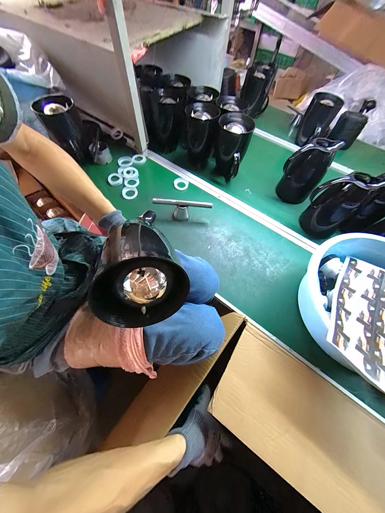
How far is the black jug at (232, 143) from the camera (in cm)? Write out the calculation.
Opposite edges: (240, 112), (218, 176)
Actual size ≈ 26.4 cm
Size in the image = sqrt((240 - 218)^2 + (176 - 112)^2) = 68 px
Focal length ≈ 170 px
Depth = focal length * actual size / size in the image = 170 * 26.4 / 68 = 66.0 cm
